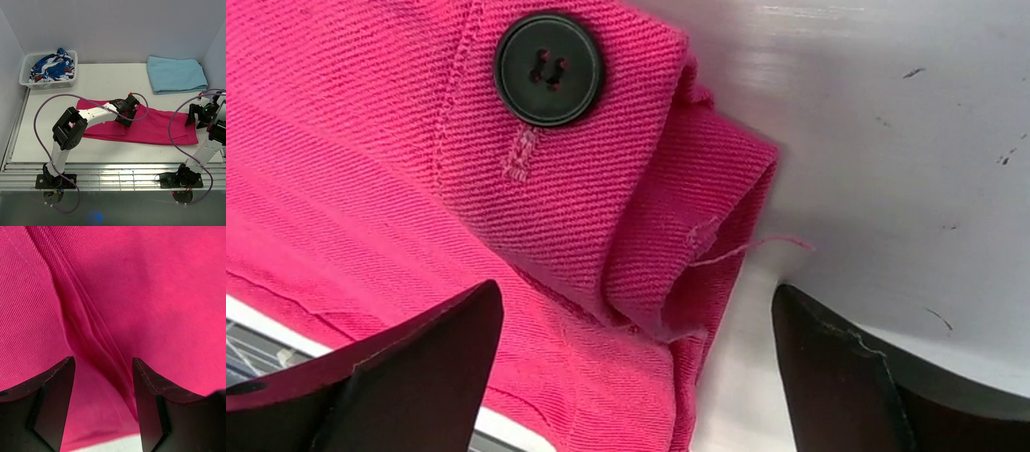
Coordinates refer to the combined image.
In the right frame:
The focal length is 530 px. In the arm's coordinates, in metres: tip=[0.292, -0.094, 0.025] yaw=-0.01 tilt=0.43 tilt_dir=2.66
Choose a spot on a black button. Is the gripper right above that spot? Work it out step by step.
Black button: at (549, 68)
Going straight down, the gripper lands at: (659, 258)
Error right in the image ≈ -0.008 m
Error up in the image ≈ 0.071 m
Image right, in the arm's axes = (cos(yaw), sin(yaw)) = (cos(-0.01), sin(-0.01)) = (1.000, -0.010)
Image up, in the arm's axes = (-sin(yaw), cos(yaw)) = (0.010, 1.000)
Move = error right × image right + error up × image up = -0.008 × (1.000, -0.010) + 0.071 × (0.010, 1.000) = (-0.007, 0.071) m
New position = tip + move = (0.292, -0.094) + (-0.007, 0.071) = (0.285, -0.023) m
Distance to move = √((-0.007)² + 0.071²) = 0.071 m
Lined up (within 0.02 m)? 0.071 ≥ 0.02, so no
